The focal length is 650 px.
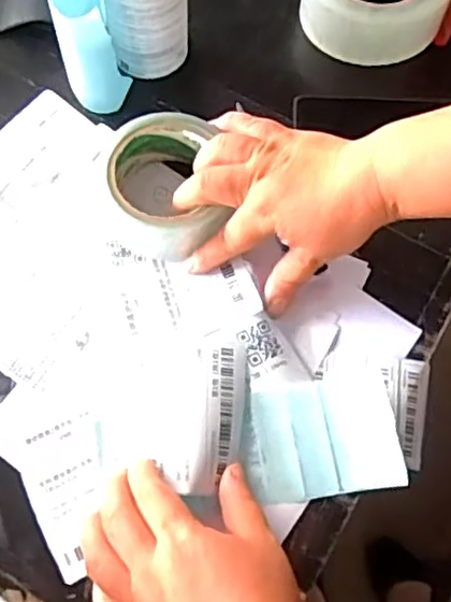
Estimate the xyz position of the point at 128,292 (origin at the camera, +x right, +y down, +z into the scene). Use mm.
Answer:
(-71, -6, 467)

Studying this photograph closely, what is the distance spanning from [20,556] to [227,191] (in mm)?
270

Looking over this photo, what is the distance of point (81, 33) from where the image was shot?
454 mm

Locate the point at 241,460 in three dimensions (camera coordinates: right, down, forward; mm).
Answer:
(9, 103, 429)

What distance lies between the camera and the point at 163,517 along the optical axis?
366 mm

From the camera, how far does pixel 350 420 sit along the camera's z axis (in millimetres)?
444

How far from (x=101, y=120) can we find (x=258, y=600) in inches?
14.76

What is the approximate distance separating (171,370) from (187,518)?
10.6 centimetres

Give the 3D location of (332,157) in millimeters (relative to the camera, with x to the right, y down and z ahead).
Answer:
(68, -93, 429)

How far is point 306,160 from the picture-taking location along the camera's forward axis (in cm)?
43.5

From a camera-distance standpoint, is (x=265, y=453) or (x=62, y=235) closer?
(x=265, y=453)

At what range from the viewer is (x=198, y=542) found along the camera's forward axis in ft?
1.175

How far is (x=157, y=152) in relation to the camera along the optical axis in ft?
1.668

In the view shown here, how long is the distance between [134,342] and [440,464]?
3.430 ft

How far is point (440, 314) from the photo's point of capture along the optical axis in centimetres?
47.9

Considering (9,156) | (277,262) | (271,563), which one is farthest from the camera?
(9,156)

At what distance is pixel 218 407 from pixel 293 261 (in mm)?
111

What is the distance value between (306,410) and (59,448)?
0.166 m

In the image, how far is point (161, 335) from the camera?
457mm

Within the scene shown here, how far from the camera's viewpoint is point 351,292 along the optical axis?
481 mm

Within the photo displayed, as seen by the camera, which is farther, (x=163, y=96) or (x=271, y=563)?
(x=163, y=96)

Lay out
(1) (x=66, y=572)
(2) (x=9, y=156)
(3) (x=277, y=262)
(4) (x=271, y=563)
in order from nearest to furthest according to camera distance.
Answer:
(4) (x=271, y=563) < (1) (x=66, y=572) < (3) (x=277, y=262) < (2) (x=9, y=156)
